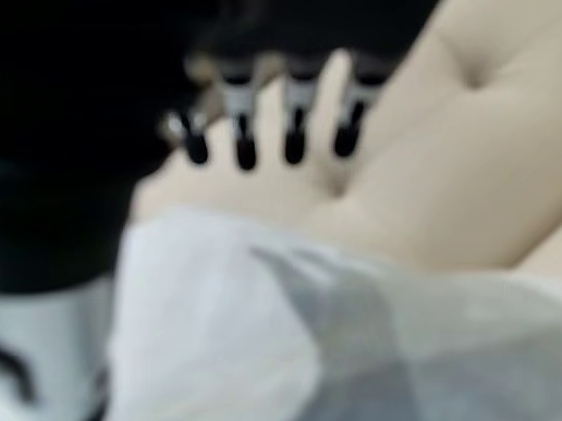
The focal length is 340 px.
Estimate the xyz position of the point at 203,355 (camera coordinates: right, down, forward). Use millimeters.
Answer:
(-34, 64, 150)

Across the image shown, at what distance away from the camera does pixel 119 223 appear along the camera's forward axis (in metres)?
0.060

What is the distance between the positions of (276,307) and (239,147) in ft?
0.264

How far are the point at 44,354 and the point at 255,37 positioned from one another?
75 mm

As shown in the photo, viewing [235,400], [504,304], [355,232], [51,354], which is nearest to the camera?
[51,354]

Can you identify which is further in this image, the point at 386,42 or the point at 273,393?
the point at 273,393

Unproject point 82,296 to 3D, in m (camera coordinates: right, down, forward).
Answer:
(-0.036, 0.016, 0.062)

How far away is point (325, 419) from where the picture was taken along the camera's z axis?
0.423 feet

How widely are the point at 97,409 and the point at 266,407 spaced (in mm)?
69

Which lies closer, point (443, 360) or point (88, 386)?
point (88, 386)

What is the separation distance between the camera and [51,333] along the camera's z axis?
6.3 centimetres

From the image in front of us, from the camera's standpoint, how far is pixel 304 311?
0.170m

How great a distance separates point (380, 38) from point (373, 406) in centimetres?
13.0

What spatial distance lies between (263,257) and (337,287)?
0.044 meters

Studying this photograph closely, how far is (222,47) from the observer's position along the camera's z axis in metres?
0.074

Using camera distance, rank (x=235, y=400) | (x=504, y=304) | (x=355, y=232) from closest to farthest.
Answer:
(x=235, y=400) < (x=504, y=304) < (x=355, y=232)

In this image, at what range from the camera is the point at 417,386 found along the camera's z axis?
0.474 feet

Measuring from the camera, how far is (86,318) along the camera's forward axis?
2.56 inches

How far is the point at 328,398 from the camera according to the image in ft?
0.445

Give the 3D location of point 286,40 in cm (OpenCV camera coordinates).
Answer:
(0.1, -3.6, 7.4)

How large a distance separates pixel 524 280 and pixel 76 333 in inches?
9.02

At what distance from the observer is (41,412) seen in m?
0.071

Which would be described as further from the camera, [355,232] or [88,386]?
[355,232]
